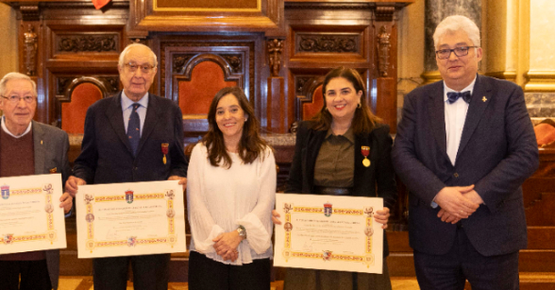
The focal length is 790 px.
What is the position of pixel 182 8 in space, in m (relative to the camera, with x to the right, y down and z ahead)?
(-0.88, -1.26, 7.28)

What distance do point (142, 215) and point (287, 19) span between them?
459cm

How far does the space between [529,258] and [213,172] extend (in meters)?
3.32

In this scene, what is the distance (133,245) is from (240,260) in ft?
1.50

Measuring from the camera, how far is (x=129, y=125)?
3380mm

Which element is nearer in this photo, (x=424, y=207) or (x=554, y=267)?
(x=424, y=207)

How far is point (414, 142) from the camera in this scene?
324 centimetres

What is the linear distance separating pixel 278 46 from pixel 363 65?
2.80ft

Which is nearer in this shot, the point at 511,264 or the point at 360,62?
the point at 511,264

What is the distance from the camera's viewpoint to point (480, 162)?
10.2 feet

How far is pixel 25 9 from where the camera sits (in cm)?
730

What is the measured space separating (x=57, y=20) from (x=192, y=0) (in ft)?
4.29

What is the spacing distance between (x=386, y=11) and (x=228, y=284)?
4846 millimetres

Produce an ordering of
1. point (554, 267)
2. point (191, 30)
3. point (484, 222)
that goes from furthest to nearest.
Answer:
1. point (191, 30)
2. point (554, 267)
3. point (484, 222)

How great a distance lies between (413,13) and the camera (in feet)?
26.5

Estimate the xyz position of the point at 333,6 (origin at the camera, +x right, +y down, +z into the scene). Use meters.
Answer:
(0.52, -1.31, 7.53)

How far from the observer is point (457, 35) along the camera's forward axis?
3096 millimetres

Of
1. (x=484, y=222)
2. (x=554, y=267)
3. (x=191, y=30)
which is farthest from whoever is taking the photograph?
(x=191, y=30)

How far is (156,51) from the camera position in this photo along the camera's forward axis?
7.43 m

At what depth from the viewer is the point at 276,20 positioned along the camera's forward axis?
7295 mm

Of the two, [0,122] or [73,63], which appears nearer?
[0,122]

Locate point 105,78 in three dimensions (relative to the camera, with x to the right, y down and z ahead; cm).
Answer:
(-165, -63, 745)

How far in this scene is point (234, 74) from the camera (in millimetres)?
7504
